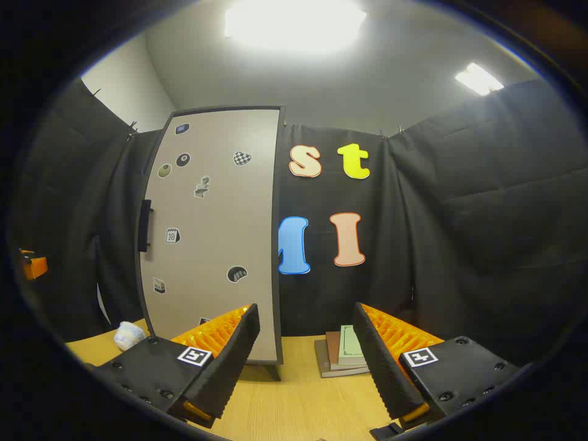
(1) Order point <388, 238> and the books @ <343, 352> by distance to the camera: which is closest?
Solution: The books @ <343, 352> is nearer.
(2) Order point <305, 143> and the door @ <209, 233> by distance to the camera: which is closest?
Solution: The door @ <209, 233> is nearer.
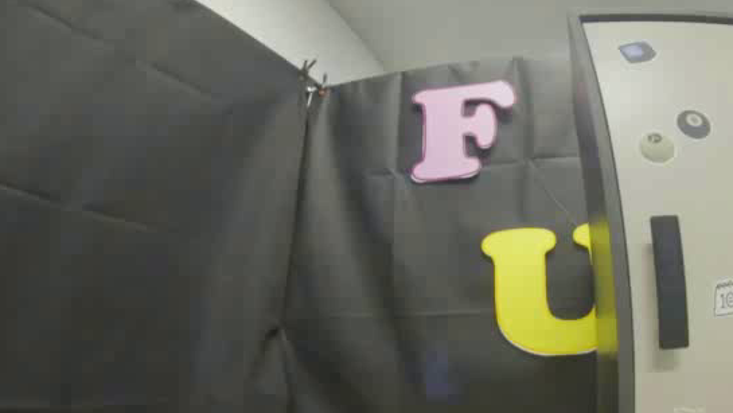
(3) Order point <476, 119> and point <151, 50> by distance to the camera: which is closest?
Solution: Point <151, 50> is nearer.
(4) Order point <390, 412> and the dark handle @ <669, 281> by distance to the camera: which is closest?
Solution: The dark handle @ <669, 281> is nearer.
